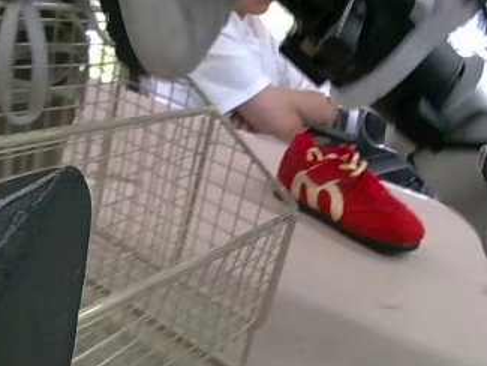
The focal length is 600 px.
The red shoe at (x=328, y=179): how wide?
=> 65 millimetres.
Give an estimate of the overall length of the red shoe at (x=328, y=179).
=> 154 millimetres.
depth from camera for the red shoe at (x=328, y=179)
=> 580 millimetres.
